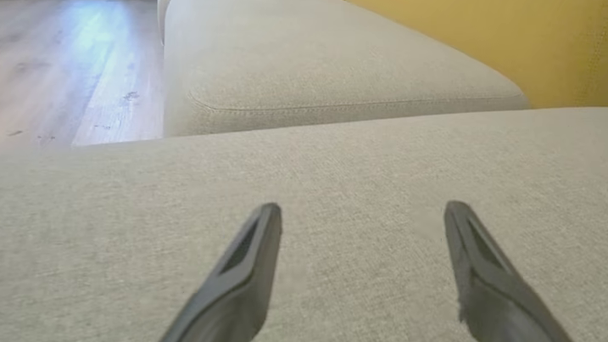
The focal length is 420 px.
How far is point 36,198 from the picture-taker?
247 mm

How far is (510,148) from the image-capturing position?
316mm

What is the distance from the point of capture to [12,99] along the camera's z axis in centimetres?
138.5

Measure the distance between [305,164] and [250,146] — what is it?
0.187ft

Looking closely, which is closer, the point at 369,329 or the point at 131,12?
the point at 369,329

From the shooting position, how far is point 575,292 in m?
0.175

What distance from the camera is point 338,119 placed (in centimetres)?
53.6

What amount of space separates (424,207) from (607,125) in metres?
0.308

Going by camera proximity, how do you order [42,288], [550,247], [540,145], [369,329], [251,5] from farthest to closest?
[251,5] → [540,145] → [550,247] → [42,288] → [369,329]

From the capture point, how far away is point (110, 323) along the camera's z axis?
0.539ft

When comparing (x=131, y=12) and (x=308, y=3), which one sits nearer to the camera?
(x=308, y=3)

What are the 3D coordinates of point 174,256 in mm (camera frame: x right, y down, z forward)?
(-59, 39, 197)

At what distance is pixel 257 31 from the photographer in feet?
2.404

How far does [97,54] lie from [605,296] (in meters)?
2.057

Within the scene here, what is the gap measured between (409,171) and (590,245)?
4.54 inches

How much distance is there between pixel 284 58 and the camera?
0.600m

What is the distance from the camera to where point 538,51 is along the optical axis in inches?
25.98

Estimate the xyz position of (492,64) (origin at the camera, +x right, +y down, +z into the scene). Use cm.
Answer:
(36.5, -20.9, 76.9)

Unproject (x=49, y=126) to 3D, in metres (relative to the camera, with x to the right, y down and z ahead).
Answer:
(-0.695, -0.123, 1.228)

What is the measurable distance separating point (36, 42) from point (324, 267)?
2.238 m

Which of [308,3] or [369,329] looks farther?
[308,3]

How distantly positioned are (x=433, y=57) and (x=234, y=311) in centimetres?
67.6

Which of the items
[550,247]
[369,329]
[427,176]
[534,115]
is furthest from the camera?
[534,115]
